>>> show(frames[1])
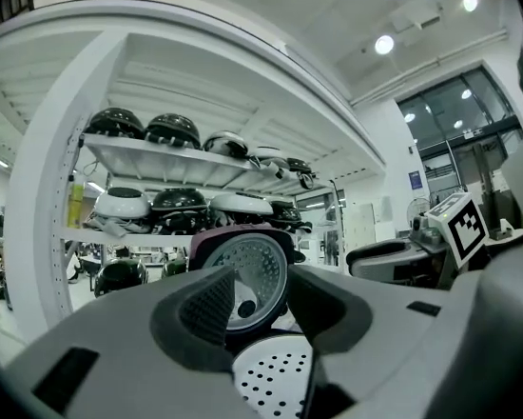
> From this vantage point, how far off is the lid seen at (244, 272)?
30.8 centimetres
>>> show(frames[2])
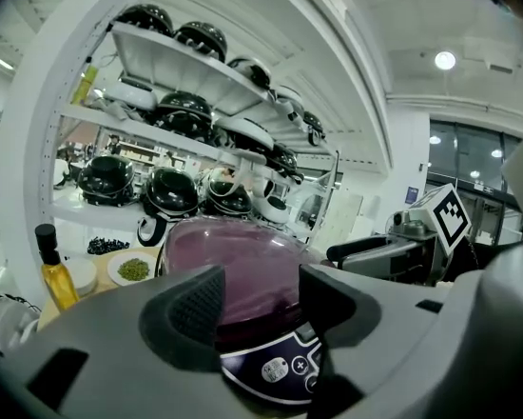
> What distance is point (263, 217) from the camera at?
108.0 centimetres
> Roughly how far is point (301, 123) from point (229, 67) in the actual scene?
51.7 centimetres
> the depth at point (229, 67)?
50.4 centimetres
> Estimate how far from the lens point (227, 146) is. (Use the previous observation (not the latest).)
72.1 centimetres
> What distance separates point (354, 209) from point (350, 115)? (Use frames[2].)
254.7 centimetres
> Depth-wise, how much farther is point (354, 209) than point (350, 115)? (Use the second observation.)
169.3 centimetres
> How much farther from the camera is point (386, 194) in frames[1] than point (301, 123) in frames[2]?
233.8 centimetres
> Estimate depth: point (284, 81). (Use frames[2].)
160.2 centimetres
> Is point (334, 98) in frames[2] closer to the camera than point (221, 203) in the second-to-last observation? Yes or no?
no
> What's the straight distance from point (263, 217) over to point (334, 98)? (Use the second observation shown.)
206.8 centimetres
